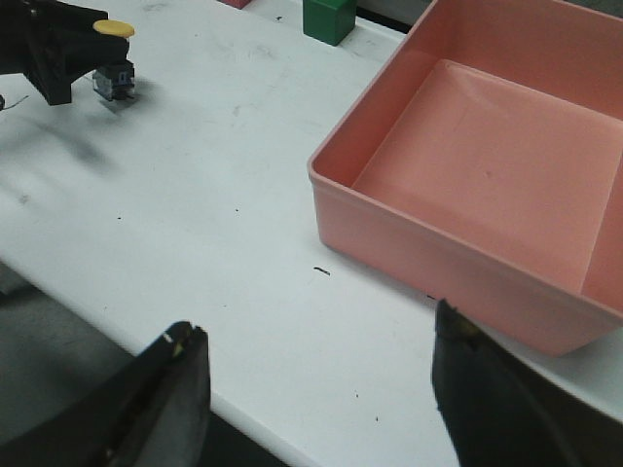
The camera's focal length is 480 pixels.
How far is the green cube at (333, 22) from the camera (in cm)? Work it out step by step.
True size ≈ 6.1 cm
Opposite edges: (304, 22), (353, 22)
Size in pixels = 353 - 304 = 49 px
Distance = focal length × true size / size in pixels = 480 × 6.1 / 49 = 59.8 cm
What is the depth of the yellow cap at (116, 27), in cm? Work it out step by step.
True size ≈ 3.7 cm
Opposite edges: (94, 24), (134, 31)
Size in pixels = √((134 - 94)² + (31 - 24)²) = 41 px
Distance = focal length × true size / size in pixels = 480 × 3.7 / 41 = 43.3 cm
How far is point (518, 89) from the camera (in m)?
0.542
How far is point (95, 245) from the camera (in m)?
0.426
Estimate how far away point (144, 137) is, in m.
0.499
